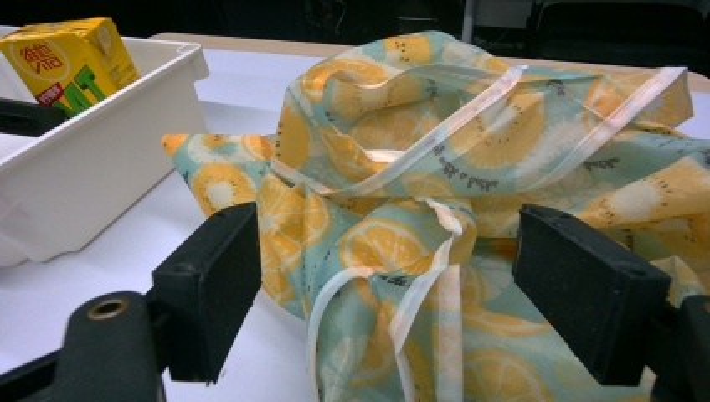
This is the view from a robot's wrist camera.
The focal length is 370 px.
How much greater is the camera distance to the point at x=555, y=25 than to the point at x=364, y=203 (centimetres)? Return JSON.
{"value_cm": 84.5}
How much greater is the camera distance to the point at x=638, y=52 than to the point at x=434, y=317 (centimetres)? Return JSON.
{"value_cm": 76.0}
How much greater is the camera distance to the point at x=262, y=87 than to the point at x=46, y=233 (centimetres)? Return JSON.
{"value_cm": 18.0}
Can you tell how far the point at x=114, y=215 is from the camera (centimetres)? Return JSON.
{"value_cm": 26.8}
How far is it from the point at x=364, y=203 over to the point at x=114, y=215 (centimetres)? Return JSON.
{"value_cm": 20.5}
